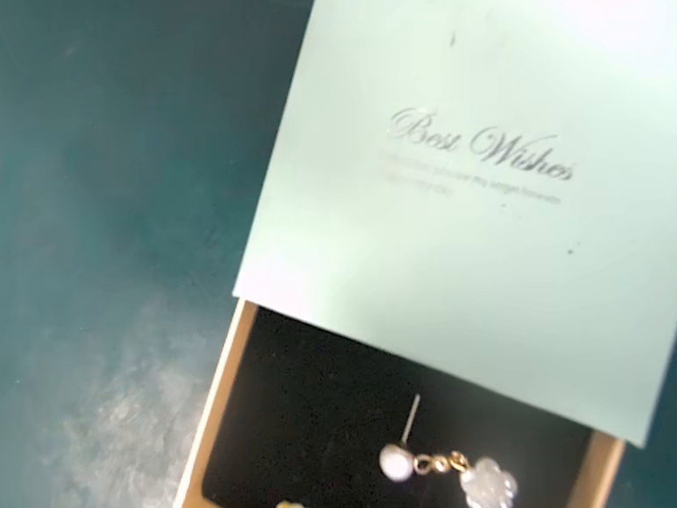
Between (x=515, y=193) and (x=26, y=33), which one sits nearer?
(x=515, y=193)

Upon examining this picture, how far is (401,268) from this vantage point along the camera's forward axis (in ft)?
0.479

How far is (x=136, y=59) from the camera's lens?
194 millimetres

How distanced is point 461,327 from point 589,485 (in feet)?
0.157

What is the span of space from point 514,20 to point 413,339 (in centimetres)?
7.2

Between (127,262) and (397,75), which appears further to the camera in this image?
(127,262)

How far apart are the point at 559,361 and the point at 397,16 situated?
0.269 feet

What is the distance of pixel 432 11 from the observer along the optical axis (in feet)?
0.485

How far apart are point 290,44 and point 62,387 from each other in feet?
0.439

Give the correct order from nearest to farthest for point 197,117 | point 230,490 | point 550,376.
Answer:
point 550,376
point 230,490
point 197,117

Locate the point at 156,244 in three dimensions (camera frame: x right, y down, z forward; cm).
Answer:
(-6.1, -0.3, 19.0)

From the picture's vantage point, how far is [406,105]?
0.483 feet

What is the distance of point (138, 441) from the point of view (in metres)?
0.188

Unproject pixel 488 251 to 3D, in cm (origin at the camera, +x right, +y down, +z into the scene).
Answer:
(3.2, -0.1, 14.5)

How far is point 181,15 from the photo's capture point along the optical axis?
0.193 m

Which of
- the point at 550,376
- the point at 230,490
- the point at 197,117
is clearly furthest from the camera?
the point at 197,117

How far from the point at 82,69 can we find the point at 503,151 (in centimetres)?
14.3

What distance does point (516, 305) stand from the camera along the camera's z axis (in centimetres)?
14.4

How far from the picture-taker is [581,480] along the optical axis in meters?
0.163

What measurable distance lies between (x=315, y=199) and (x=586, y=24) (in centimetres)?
6.8

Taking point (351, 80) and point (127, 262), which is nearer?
point (351, 80)

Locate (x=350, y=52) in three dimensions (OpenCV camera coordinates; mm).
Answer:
(2, -47, 149)

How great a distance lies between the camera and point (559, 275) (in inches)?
5.63
